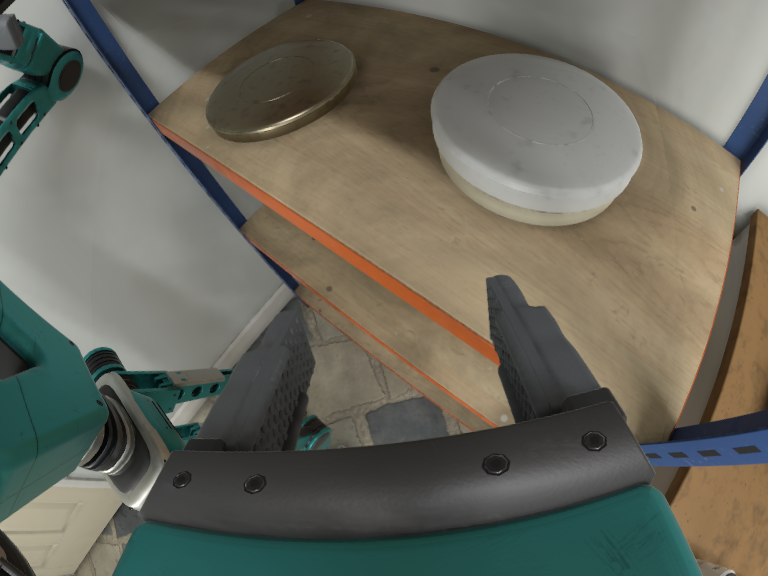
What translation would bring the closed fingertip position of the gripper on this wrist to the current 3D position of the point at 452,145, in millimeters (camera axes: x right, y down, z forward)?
(58, -144, 166)

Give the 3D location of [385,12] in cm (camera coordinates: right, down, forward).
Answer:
(0.3, -51.4, 56.4)

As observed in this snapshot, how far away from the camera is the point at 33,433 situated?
182 mm

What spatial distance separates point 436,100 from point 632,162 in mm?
205

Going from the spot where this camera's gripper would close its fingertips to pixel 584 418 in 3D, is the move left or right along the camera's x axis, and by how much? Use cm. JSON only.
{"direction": "right", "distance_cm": 3.2}

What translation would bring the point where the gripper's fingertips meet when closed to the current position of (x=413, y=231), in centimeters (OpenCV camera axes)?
(2.4, -6.9, 20.2)

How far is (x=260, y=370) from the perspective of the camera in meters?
0.11

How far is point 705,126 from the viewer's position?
0.35 m

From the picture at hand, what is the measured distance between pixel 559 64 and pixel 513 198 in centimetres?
21.4

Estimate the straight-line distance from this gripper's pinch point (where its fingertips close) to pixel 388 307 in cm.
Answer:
63.2

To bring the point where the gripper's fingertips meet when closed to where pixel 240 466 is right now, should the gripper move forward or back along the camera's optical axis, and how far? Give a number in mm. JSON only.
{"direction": "back", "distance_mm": 89}

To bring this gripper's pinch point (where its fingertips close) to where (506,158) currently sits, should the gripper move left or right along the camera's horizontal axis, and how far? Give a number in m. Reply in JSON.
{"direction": "right", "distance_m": 0.103}

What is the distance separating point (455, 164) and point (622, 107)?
21.0 cm

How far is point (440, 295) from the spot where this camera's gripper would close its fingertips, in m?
0.18

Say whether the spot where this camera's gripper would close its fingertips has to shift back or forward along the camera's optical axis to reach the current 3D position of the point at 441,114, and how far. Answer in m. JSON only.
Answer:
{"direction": "forward", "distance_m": 0.183}

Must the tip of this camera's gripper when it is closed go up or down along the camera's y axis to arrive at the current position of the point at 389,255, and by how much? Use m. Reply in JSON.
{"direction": "up", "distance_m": 0.045}

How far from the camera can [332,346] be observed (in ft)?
4.33

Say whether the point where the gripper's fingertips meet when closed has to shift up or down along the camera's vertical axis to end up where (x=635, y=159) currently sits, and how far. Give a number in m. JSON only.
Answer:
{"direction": "up", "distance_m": 0.137}

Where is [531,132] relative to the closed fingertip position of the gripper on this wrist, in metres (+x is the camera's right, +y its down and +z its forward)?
(0.134, -0.161, 0.159)

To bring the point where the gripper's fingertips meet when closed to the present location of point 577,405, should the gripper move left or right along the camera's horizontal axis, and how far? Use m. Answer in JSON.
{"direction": "right", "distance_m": 0.037}
